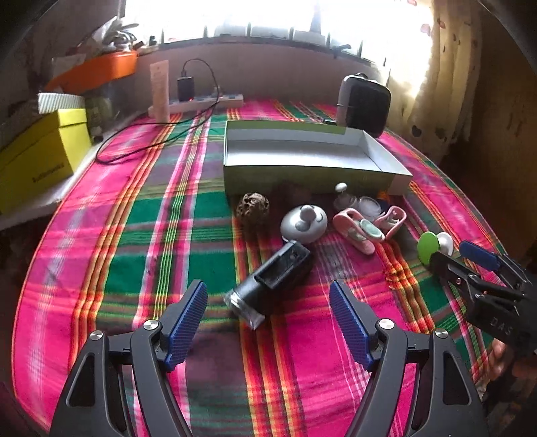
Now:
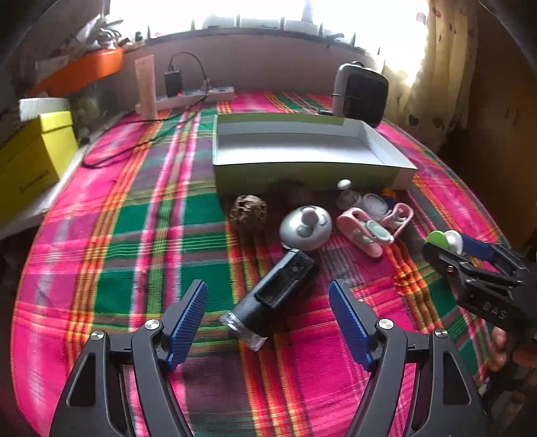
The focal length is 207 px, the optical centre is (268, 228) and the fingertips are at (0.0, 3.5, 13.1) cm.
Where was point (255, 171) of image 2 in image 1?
[261, 173]
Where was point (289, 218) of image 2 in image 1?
[289, 215]
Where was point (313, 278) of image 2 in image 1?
[308, 266]
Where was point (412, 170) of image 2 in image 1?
[409, 177]
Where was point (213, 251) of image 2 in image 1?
[220, 241]
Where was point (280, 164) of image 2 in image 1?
[284, 167]
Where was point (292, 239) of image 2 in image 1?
[291, 233]
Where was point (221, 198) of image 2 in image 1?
[228, 196]
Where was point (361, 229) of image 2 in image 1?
[356, 227]
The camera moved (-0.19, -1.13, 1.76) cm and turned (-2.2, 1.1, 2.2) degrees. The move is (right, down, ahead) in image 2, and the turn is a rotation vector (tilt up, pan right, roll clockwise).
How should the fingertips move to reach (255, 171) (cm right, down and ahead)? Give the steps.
Same point in image 1: (261, 173)
Lens distortion: small
With the camera's turn undone = (261, 173) rotated by (2.2, -1.1, -2.2) degrees = (255, 165)
Shift in y = 165 - 171 = -6 px, too small to triangulate
Depth by eye ≈ 17.3 cm
Right of the camera = (x - centre x) · depth / focal length = (255 - 268) · 17.3 / 207 = -1.1 cm
Down from the camera = (y - centre y) · depth / focal length = (171 - 228) · 17.3 / 207 = -4.8 cm
From the fingertips = (right, down, depth) - fingertips = (-1.1, -4.8, 17.3) - (0.0, 3.5, 13.1) = (-1.1, -8.3, 4.2) cm
Is that point where the fingertips would close? no
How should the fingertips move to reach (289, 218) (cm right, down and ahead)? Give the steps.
Same point in image 1: (289, 215)
Lens distortion: small
With the camera's turn undone = (289, 215) rotated by (2.2, -1.1, -2.2) degrees = (284, 206)
Shift in y = 206 - 218 = -12 px
Pixels from centre = 206 - 228 = -22 px
Depth = (focal length · move down - pixels from centre · move ahead) / shift = (207 · (-1.13) - (-22) · 1.76) / (-12) = (-233.91 - (-38.72)) / (-12) = -195.19 / (-12) = 16.3 cm
Right of the camera = (x - centre x) · depth / focal length = (289 - 268) · 16.3 / 207 = 1.7 cm
Down from the camera = (y - centre y) · depth / focal length = (218 - 228) · 16.3 / 207 = -0.8 cm
From the fingertips = (right, down, depth) - fingertips = (1.7, -0.8, 16.3) - (0.0, 3.5, 13.1) = (1.7, -4.3, 3.2) cm
Is that point where the fingertips would close? no
